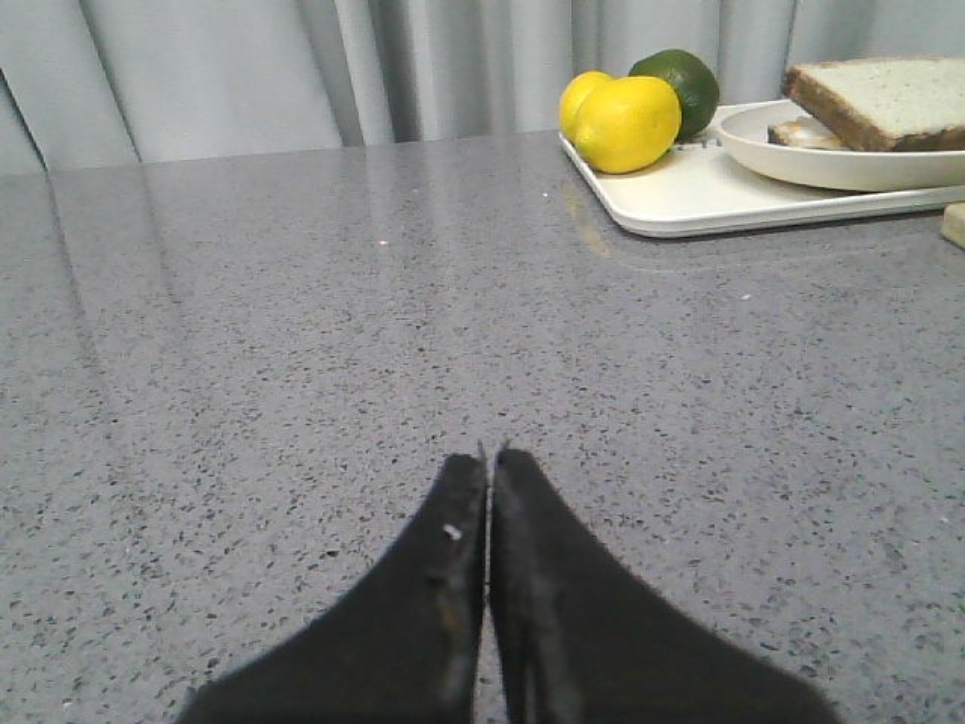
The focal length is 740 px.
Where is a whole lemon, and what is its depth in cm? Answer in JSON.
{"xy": [628, 119], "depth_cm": 49.2}
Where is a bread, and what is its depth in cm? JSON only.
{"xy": [882, 104], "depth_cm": 42.5}
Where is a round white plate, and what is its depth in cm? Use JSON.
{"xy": [825, 169], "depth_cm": 41.4}
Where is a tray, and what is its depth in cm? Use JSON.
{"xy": [695, 192], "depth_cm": 47.5}
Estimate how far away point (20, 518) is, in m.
0.24
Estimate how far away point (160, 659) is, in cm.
18.4
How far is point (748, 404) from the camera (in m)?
0.26
